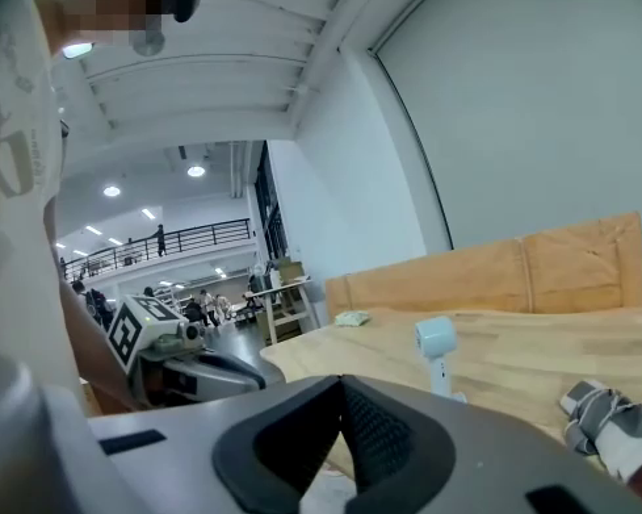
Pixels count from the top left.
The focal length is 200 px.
[request] From this vantage point, how far off is point column 331, row 213? A rough figure will do.
[reply] 6 feet
[request] From this vantage point, how far off is point column 423, row 203? A rough figure will do.
[reply] 3 feet
[request] From this vantage point, how far off is point column 229, row 225? A rough figure will do.
[reply] 20 feet
[request] From this vantage point, how far off is point column 212, row 251? A rough figure will do.
[reply] 19 feet
[request] From this vantage point, how far off is point column 347, row 166? A rough figure will do.
[reply] 5 feet
[request] From this vantage point, how far off is point column 511, row 187? A rough figure will do.
[reply] 2 feet
